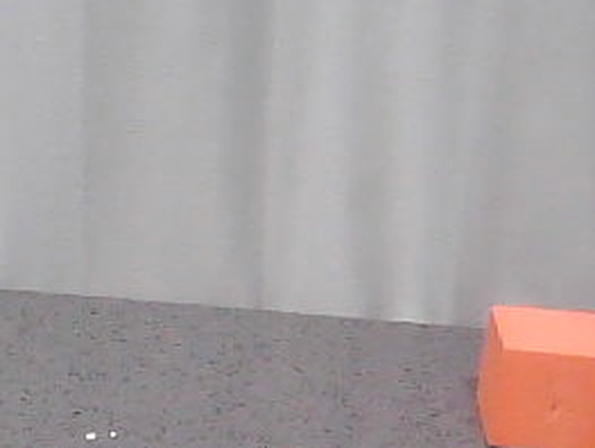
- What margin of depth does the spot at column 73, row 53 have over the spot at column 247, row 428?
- 10.4 centimeters
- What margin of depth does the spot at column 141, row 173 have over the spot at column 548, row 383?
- 14.5 centimeters
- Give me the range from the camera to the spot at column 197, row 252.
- 74.8 centimeters
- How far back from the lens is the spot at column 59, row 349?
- 67.6 centimeters
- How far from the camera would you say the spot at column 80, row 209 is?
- 73.8 centimeters
